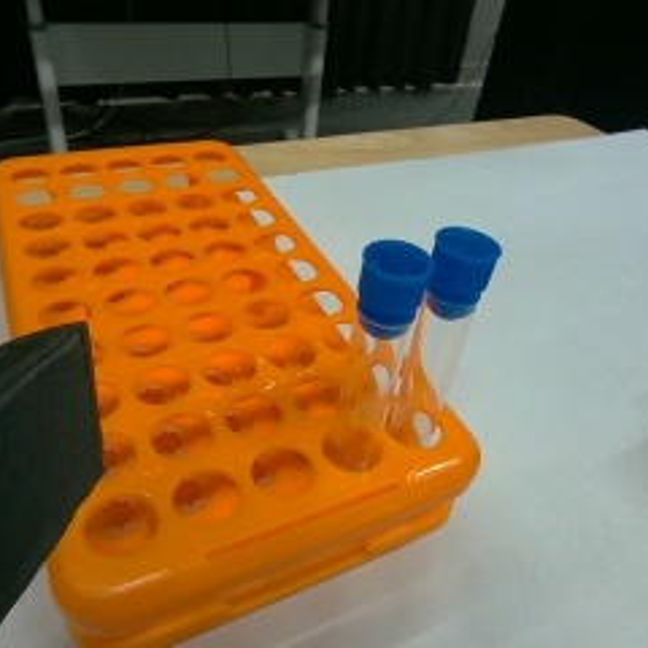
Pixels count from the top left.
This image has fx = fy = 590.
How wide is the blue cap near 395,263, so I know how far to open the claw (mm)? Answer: 15 mm
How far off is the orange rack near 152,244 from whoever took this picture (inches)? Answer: 9.7 in from the camera.
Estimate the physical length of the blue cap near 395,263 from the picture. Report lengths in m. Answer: I'd put the blue cap near 395,263 at 0.022 m.
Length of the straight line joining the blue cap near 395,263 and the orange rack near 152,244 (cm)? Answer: Just about 14.4 cm.
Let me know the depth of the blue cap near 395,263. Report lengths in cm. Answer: It's 13.6 cm away.
